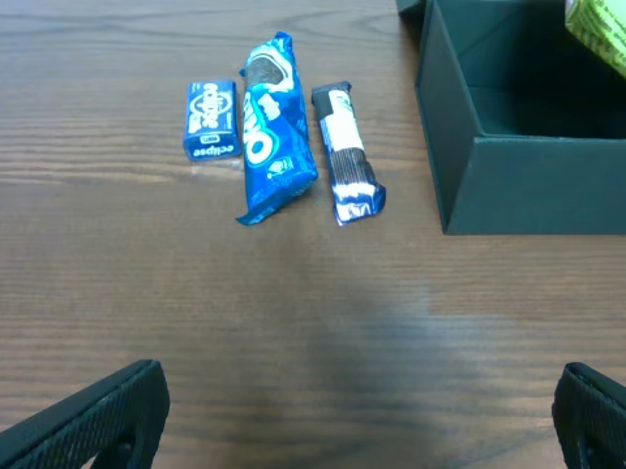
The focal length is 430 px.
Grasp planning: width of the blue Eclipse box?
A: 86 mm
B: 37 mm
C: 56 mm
B

